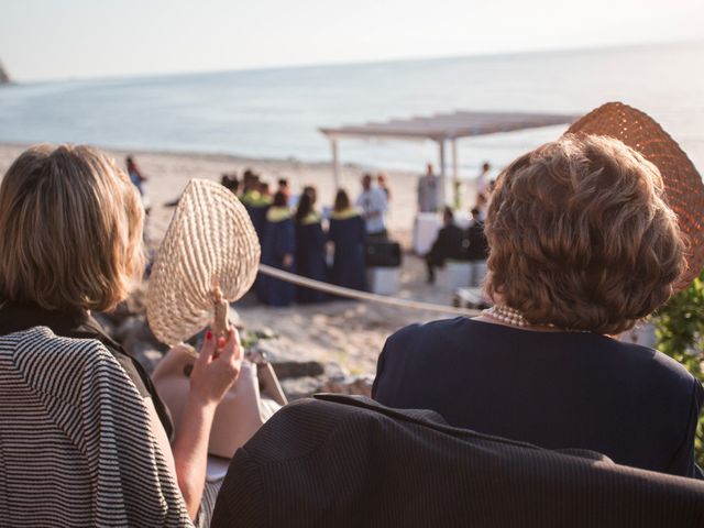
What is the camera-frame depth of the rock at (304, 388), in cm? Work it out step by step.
Edges: (284, 392), (322, 382)
Real span across the view ≈ 20.2 cm
Span in pixels = √((322 - 284)² + (392 - 382)²) = 39 px
Focal length ≈ 820 px
Depth = focal length × real span / span in pixels = 820 × 20.2 / 39 = 424.7 cm
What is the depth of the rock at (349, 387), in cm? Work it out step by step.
Edges: (322, 385), (371, 390)
Real span across the view ≈ 23.7 cm
Span in pixels = √((371 - 322)² + (390 - 385)²) = 49 px
Depth = focal length × real span / span in pixels = 820 × 23.7 / 49 = 396.6 cm
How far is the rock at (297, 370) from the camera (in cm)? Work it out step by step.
Edges: (274, 370), (323, 366)
Real span across the view ≈ 27.2 cm
Span in pixels = √((323 - 274)² + (370 - 366)²) = 49 px
Depth = focal length × real span / span in pixels = 820 × 27.2 / 49 = 455.2 cm
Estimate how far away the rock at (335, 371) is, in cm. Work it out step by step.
Edges: (324, 373), (349, 373)
Real span across the view ≈ 14.1 cm
Span in pixels = 349 - 324 = 25 px
Depth = focal length × real span / span in pixels = 820 × 14.1 / 25 = 462.5 cm
